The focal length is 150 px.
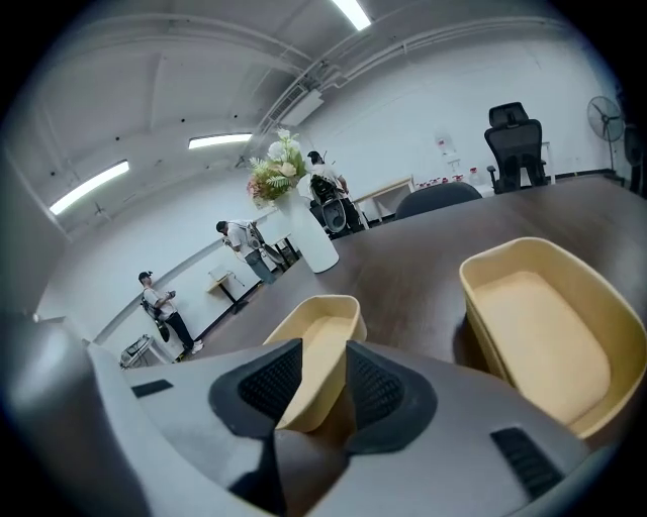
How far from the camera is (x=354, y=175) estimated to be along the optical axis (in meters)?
2.834

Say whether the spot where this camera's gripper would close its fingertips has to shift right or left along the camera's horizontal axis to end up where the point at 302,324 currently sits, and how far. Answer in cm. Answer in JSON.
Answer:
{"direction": "left", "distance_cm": 2.5}

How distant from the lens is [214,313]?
8.502ft

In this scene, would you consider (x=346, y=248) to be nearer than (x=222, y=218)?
Yes

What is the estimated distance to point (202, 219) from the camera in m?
2.597

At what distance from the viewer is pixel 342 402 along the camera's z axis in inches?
4.67

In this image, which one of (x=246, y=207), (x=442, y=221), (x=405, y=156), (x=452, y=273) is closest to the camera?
(x=452, y=273)

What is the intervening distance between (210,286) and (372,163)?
392.1 centimetres

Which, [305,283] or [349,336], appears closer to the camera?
[349,336]

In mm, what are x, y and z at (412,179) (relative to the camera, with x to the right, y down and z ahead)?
(1592, -1531, 2283)

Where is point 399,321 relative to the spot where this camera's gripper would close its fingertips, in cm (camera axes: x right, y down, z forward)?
(10.0, 1.6, 6.3)

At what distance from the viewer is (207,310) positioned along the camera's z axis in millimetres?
2501

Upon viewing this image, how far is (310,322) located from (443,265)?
230mm

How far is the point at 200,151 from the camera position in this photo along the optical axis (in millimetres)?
2060

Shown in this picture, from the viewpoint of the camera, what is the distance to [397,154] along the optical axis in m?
2.198

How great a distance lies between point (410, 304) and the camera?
18.1 cm

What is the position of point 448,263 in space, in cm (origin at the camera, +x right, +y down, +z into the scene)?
(19.5, -0.3, 20.1)

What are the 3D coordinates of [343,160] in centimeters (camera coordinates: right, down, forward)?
(40.4, -216.1, 276.3)

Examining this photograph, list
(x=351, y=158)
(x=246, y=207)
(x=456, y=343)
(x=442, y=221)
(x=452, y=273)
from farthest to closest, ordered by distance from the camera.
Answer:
(x=246, y=207) > (x=351, y=158) > (x=442, y=221) > (x=452, y=273) > (x=456, y=343)

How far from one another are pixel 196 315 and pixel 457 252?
3.539 meters

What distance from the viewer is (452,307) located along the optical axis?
142 mm

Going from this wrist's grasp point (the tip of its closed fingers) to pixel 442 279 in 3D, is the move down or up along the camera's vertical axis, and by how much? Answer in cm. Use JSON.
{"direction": "up", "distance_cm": 3.3}

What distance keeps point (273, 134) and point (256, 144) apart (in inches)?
22.49

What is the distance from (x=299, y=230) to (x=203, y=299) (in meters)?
3.173

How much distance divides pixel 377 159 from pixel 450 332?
320.8 cm

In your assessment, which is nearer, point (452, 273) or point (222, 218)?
point (452, 273)

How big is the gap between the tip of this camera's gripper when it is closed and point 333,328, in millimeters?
114
